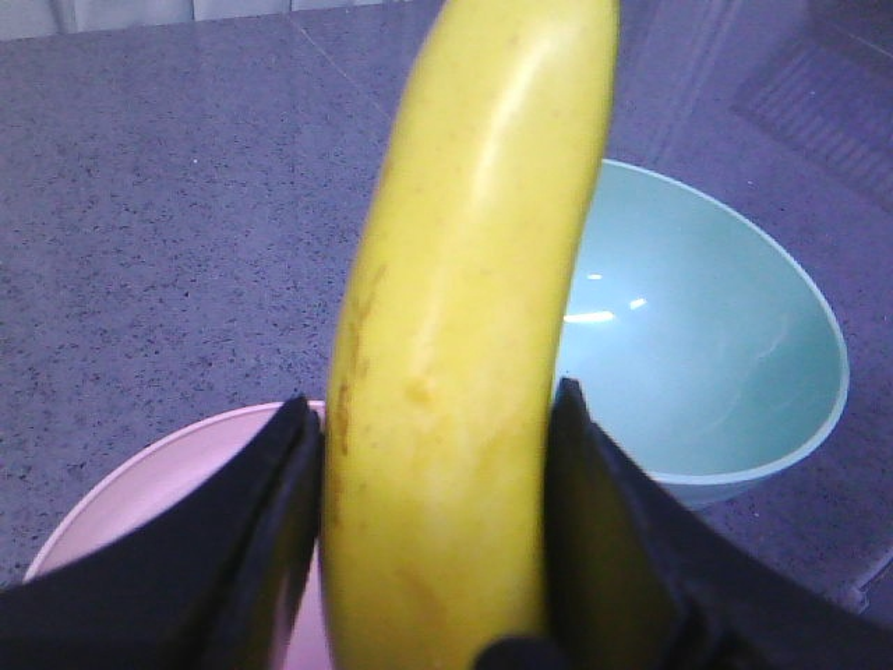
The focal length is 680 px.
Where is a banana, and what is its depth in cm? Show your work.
Location: (438, 397)
Edges: (341, 317), (555, 344)
Apparent span = √((555 - 341)² + (344 - 317)²) = 216 px
Physical span ≈ 3.4 cm
Distance from the camera = focal length × physical span / apparent span = 680 × 3.4 / 216 = 10.7 cm
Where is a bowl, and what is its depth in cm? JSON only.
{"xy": [702, 348], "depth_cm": 36.8}
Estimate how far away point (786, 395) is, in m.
0.310
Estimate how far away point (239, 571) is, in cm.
7.8
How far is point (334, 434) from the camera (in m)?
0.106
